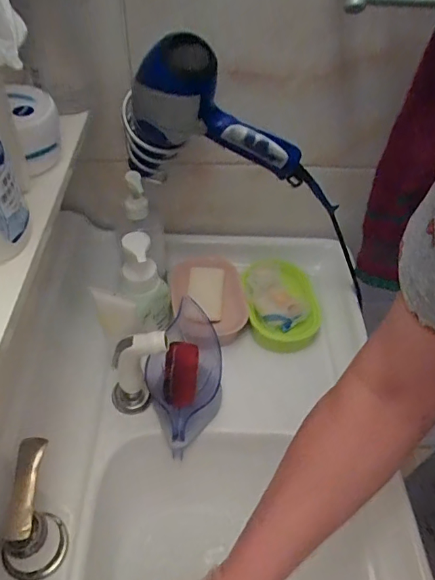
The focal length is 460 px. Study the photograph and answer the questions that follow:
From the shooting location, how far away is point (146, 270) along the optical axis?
0.598 meters

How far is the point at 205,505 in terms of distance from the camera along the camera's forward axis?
0.582 meters

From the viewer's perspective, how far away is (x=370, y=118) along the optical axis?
64.4 centimetres

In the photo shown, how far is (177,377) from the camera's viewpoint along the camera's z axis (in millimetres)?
566

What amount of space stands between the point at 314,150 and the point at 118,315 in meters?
0.357

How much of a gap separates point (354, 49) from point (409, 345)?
39.8cm

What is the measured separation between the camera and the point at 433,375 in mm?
374

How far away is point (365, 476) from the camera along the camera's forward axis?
0.390 meters

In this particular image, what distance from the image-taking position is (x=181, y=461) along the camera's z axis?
23.23 inches

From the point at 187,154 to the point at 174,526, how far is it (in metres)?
0.488

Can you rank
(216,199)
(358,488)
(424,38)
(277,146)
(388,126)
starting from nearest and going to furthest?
(358,488) → (277,146) → (424,38) → (388,126) → (216,199)

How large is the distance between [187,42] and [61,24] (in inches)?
4.97

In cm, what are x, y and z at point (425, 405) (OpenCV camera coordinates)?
(17.0, 9.4, 37.9)

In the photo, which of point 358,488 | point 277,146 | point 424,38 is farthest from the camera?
point 424,38

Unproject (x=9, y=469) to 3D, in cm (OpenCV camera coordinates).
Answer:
(-21.3, 18.4, 47.5)

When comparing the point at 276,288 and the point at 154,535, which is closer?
the point at 154,535

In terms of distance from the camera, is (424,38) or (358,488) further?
(424,38)

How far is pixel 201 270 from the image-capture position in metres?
0.723

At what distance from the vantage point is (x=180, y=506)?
1.904 feet

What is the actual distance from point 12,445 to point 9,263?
226mm

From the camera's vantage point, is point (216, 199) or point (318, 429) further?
point (216, 199)

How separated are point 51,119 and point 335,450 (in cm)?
38.9

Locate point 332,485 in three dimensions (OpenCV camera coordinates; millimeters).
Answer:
(97, 164, 390)
